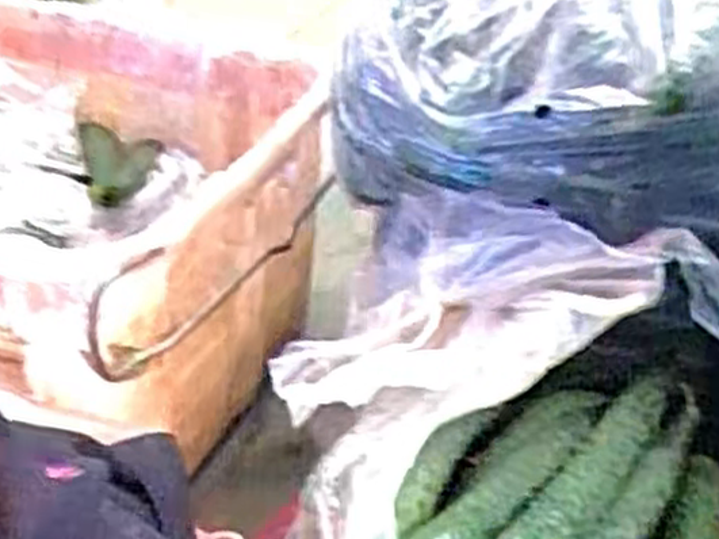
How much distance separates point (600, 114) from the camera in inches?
27.51

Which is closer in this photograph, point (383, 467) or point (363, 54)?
point (383, 467)

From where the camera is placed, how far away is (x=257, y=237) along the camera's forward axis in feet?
3.10

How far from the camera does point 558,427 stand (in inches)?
28.15

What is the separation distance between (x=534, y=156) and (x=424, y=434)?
0.23 metres

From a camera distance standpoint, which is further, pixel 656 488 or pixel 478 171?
pixel 478 171

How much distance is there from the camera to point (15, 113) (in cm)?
112.7

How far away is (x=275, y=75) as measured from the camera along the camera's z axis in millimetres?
1040

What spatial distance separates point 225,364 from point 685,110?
1.726 feet

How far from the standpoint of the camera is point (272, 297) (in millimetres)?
994

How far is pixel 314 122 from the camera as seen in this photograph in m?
1.01

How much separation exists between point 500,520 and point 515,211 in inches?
10.43

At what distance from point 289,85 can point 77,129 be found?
27.6 centimetres

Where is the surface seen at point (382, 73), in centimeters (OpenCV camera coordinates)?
(1.8, -15.4, 77.5)

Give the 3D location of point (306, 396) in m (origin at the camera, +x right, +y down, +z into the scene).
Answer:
(-0.039, 0.096, 0.758)

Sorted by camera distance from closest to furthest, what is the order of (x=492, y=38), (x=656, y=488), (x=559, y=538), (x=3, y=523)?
(x=3, y=523) < (x=559, y=538) < (x=656, y=488) < (x=492, y=38)

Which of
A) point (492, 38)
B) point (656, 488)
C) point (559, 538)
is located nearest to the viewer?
point (559, 538)

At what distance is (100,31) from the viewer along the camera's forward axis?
3.741 feet

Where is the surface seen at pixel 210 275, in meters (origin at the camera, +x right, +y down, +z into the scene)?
(-0.136, 0.005, 0.919)

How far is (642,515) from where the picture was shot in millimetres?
653

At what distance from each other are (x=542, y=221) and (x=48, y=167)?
0.60 metres

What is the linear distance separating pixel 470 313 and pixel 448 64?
19.5 centimetres

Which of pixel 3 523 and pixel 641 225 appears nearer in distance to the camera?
pixel 3 523
